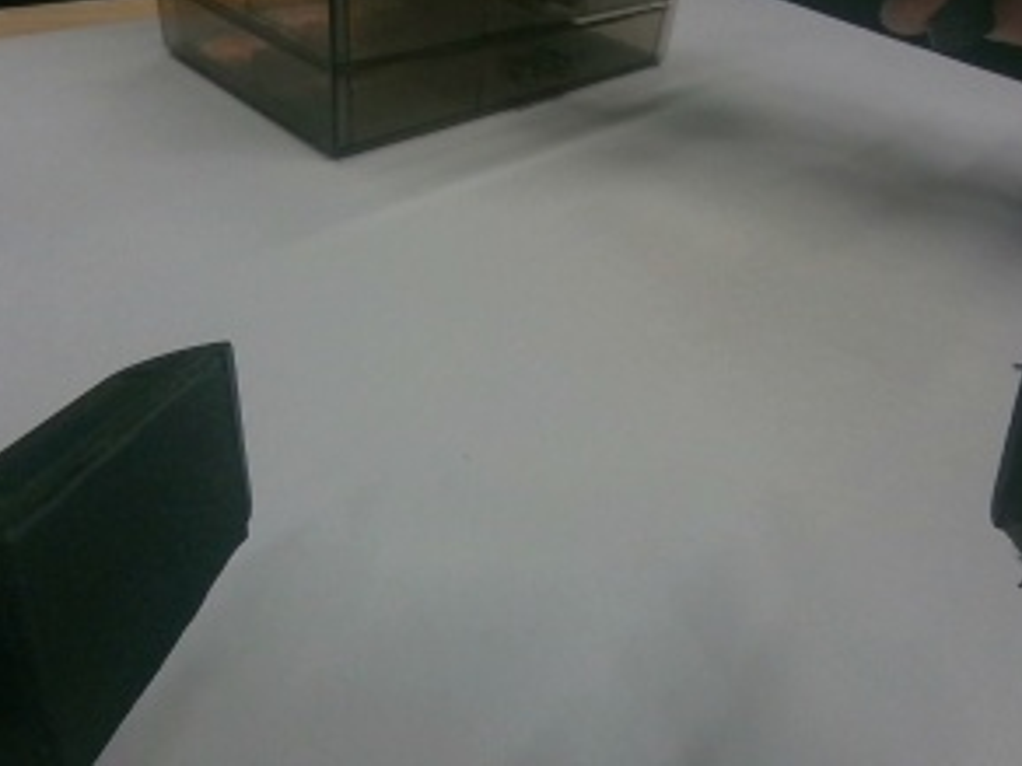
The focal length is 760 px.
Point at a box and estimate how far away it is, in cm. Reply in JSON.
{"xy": [418, 33], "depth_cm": 30.5}
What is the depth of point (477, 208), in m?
0.295
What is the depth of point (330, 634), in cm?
15.6
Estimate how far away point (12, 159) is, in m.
0.274
